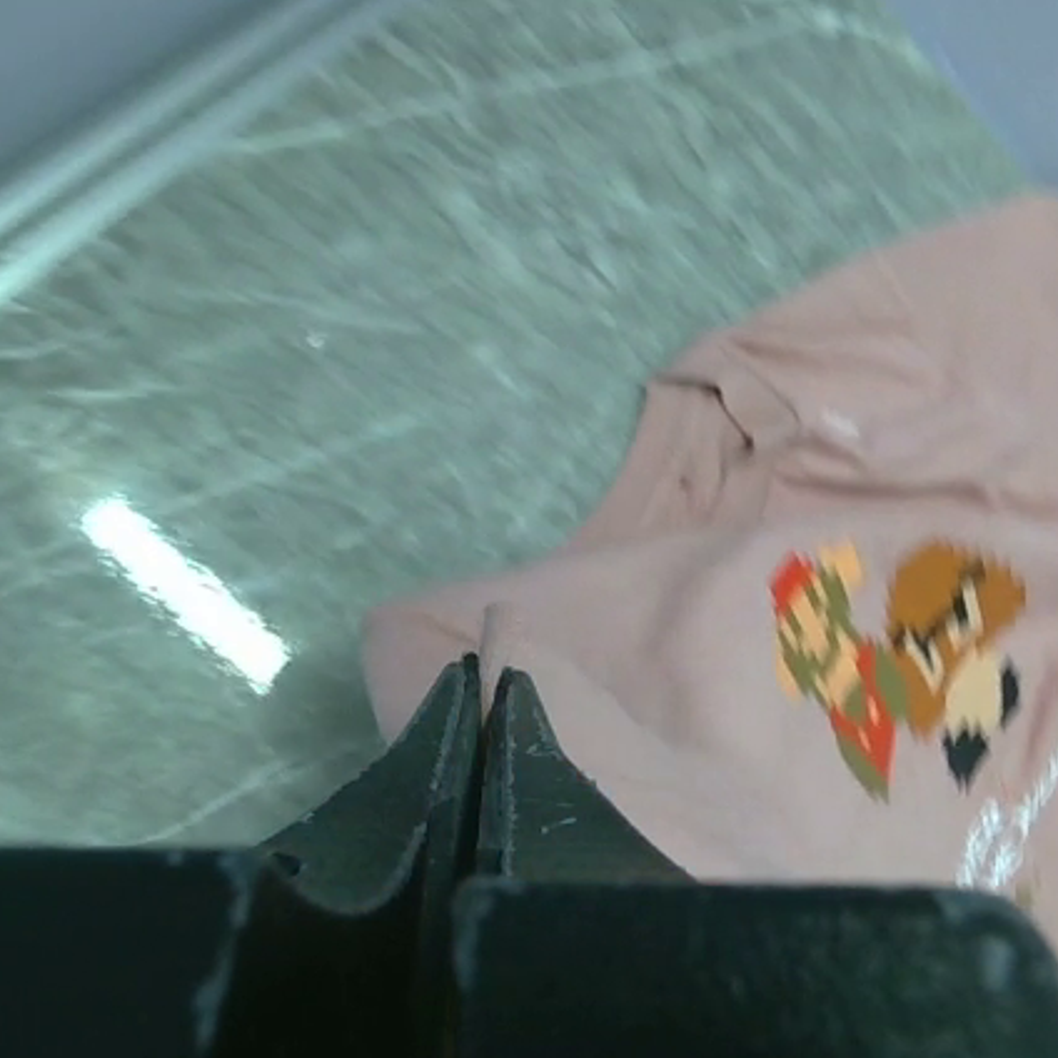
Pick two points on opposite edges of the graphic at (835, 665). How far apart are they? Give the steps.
Physical size ≈ 11.4 cm
Edges: (796, 555), (884, 799)
Size in the image = √((884 - 796)² + (799 - 555)²) = 259 px
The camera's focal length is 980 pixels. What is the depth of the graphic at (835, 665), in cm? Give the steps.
Depth = focal length × physical size / size in the image = 980 × 11.4 / 259 = 43.1 cm
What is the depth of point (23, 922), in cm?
3.2
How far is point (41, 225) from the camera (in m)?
0.353
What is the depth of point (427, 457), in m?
0.393
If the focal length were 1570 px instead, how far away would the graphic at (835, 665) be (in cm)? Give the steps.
Depth = focal length × physical size / size in the image = 1570 × 11.4 / 259 = 69.1 cm
